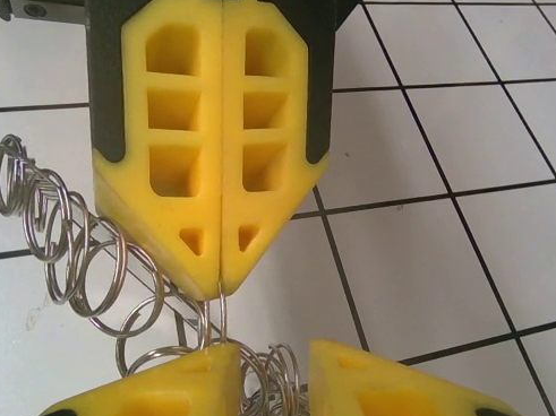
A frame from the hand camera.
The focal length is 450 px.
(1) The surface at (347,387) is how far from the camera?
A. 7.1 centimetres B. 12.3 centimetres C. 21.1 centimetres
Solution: A.
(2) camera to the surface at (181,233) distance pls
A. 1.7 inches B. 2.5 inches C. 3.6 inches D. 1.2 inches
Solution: C.
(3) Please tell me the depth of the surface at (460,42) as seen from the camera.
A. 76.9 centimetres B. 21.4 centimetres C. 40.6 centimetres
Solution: C.
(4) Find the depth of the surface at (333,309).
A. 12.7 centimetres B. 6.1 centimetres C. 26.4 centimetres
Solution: C.
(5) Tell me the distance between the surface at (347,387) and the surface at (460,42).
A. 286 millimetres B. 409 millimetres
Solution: B.
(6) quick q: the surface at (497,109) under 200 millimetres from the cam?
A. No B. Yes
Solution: A.
